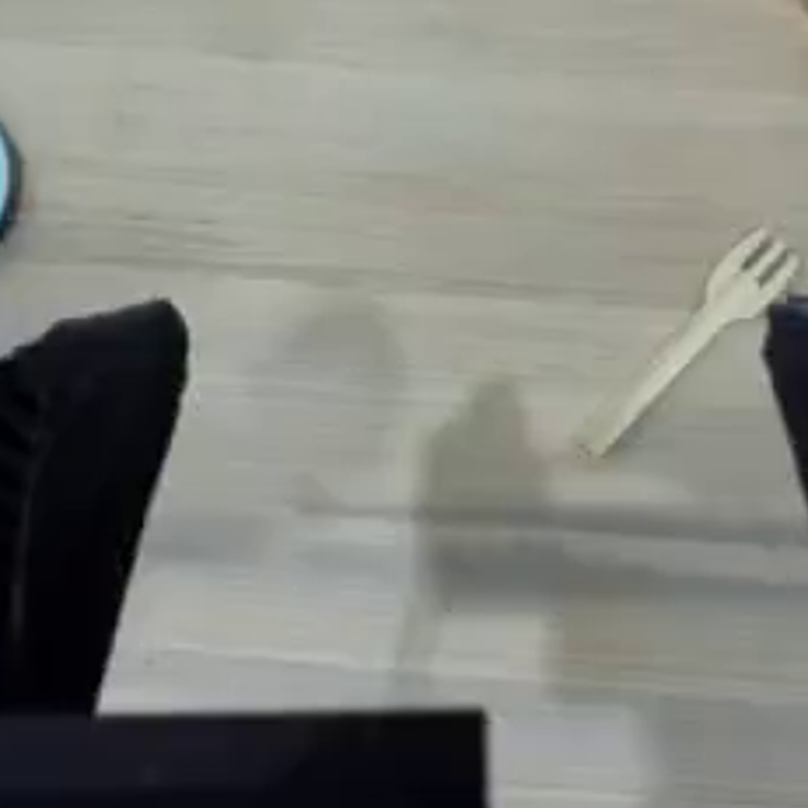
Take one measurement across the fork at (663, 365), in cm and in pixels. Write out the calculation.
Real size ≈ 11.4 cm
Edge pixels: (583, 446), (786, 243)
Size in the image = sqrt((786 - 583)^2 + (446 - 243)^2) = 287 px
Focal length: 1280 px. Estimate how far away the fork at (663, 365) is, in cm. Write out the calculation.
Depth = focal length * real size / size in the image = 1280 * 11.4 / 287 = 50.8 cm
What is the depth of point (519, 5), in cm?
52.9
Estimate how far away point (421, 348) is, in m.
0.507
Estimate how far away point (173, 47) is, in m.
0.530
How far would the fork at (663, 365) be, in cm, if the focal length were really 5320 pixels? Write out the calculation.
Depth = focal length * real size / size in the image = 5320 * 11.4 / 287 = 211.3 cm
